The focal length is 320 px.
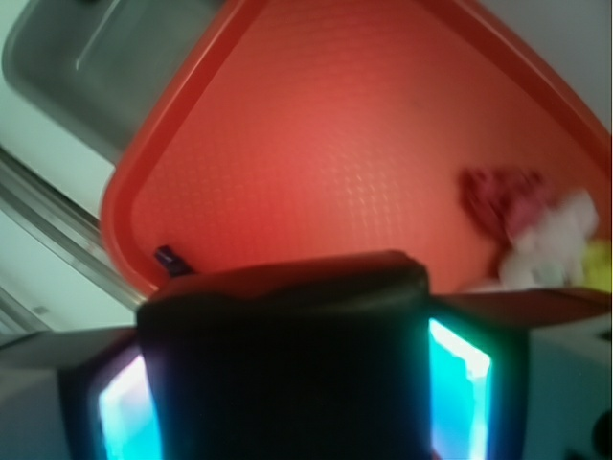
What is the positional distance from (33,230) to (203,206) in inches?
5.43

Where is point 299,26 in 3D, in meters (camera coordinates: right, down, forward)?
(0.006, -0.144, 0.213)

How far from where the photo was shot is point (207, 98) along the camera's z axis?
223 mm

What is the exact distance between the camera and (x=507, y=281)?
21.1 centimetres

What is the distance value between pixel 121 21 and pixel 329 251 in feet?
0.778

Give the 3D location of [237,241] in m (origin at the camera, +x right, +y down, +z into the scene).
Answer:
(-0.040, 0.005, 0.234)

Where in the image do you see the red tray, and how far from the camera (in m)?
(315, 144), 0.222 m

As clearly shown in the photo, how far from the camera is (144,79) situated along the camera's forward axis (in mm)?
231

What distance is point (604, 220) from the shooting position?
0.216 m

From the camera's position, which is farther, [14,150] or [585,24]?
[14,150]

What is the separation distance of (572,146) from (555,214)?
61mm

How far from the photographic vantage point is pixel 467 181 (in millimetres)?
219

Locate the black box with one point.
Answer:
(283, 325)

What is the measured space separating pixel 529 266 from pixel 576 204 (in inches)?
2.03

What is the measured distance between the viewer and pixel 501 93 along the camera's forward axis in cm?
21.0

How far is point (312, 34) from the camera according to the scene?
21.3cm

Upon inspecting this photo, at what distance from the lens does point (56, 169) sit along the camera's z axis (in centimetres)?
24.0
